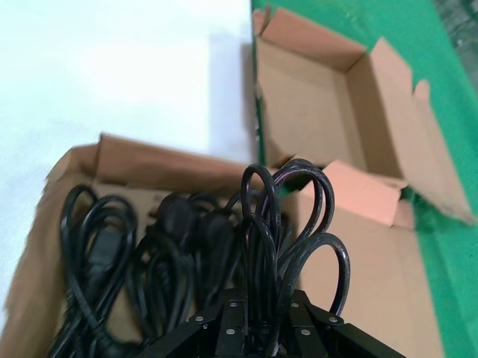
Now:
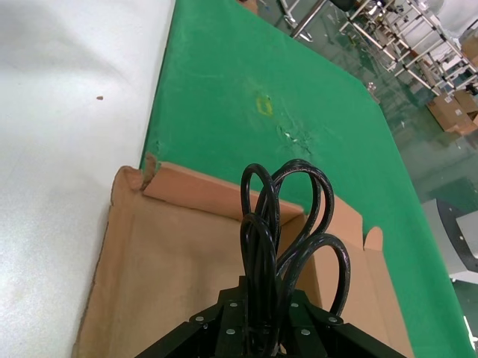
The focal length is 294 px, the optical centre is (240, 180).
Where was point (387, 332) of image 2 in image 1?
[431, 147]
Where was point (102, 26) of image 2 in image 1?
out of view
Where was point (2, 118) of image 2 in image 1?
out of view
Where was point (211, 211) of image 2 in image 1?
[302, 53]
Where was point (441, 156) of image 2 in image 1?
out of view
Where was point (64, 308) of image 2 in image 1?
[233, 90]
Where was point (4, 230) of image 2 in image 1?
[195, 51]
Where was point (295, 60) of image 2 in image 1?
out of view
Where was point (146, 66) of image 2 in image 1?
out of view
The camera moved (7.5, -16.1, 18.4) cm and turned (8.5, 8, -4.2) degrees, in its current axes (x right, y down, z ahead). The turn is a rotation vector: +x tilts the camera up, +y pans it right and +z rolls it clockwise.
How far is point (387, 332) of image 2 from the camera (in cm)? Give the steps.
In image 1: (431, 147)
Lens distortion: small
Without the rotation = (431, 147) rotated by (-8.5, -8, 4.2) degrees = (377, 203)
Parallax in y = 203 - 332 = -129 px
Pixels from centre = 203 - 180 = 23 px
Depth = (focal length * move down - pixels from centre * move ahead) / parallax = (294 * (-16.1) - 23 * 18.4) / (-129) = (-4733.4 - 423.2) / (-129) = -5156.6 / (-129) = 40.0 cm
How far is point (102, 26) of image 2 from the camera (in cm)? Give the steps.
In image 1: out of view, so can't triangulate
Depth by eye: about 38.3 cm
